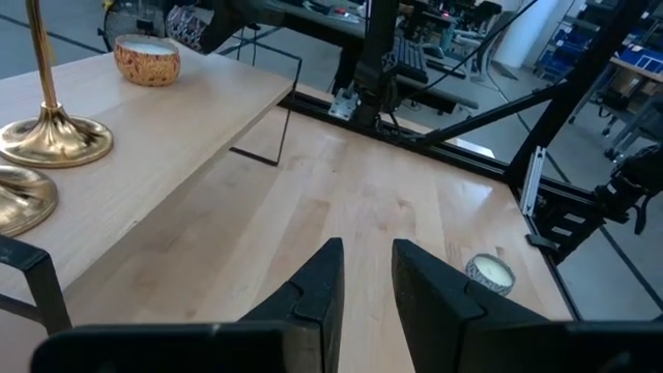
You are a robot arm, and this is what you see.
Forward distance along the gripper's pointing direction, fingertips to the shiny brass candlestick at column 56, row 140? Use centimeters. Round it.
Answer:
13 centimetres
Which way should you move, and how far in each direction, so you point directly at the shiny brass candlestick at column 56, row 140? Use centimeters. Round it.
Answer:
left: 20 centimetres, up: 1 centimetre
